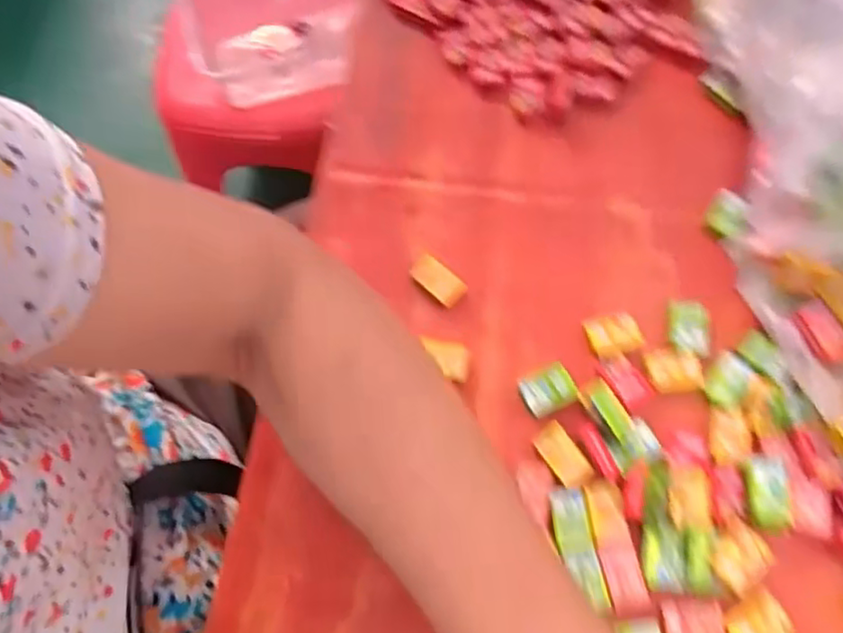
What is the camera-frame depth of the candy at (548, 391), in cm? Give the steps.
Edge pixels: (523, 403), (572, 378)
Actual size across the view ~ 2.8 cm
Size in pixels = sqrt((572 - 523)**2 + (403 - 378)**2) = 55 px
Focal length ~ 630 px
Distance = focal length * actual size / size in pixels = 630 * 2.8 / 55 = 32.1 cm
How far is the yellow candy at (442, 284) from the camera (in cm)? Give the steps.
Edge pixels: (415, 260), (460, 301)
Actual size across the view ~ 3.3 cm
Size in pixels = sqrt((460 - 415)**2 + (301 - 260)**2) = 61 px
Distance = focal length * actual size / size in pixels = 630 * 3.3 / 61 = 34.1 cm
